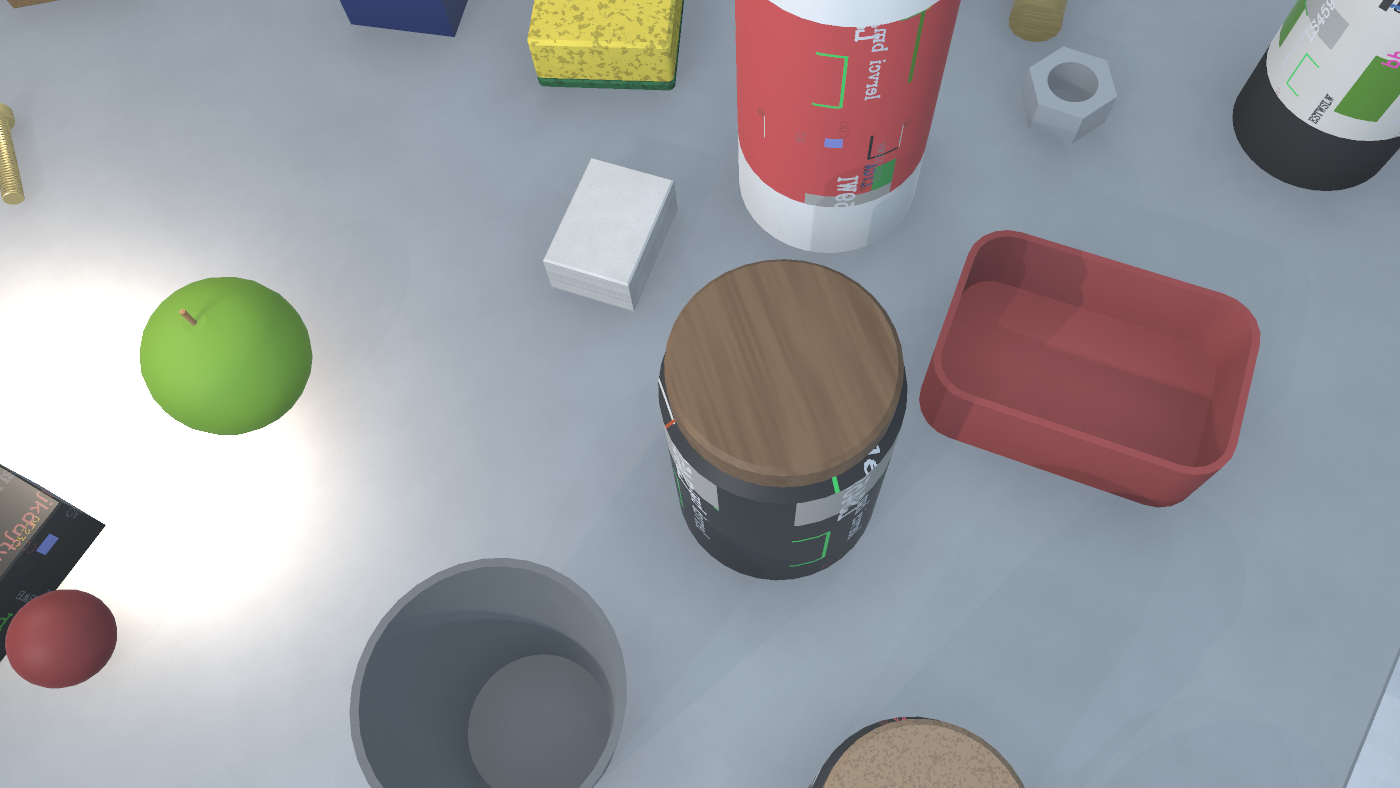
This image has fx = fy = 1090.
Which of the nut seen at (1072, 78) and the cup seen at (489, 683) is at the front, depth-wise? cup
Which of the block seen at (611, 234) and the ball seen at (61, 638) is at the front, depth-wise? ball
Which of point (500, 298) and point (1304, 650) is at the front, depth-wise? point (1304, 650)
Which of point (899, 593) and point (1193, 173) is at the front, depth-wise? point (899, 593)
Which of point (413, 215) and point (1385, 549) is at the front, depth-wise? point (1385, 549)
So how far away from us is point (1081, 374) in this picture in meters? 0.493
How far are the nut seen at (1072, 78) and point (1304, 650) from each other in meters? 0.290
